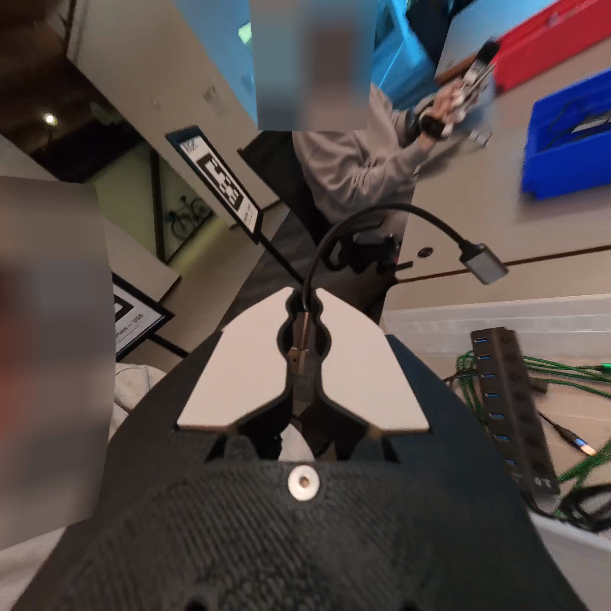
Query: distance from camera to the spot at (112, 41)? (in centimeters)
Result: In this image, the depth of the spot at (112, 41) is roughly 322.3 centimeters.
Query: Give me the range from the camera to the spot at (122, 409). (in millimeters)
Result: The camera sees the spot at (122, 409) at a depth of 385 millimeters.
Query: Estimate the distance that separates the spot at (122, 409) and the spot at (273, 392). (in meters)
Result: The spot at (122, 409) and the spot at (273, 392) sit about 0.430 meters from each other.
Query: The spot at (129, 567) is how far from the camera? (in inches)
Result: The range from the camera to the spot at (129, 567) is 1.6 inches.
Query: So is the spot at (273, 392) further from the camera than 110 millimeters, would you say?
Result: no
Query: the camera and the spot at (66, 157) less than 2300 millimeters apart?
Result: no
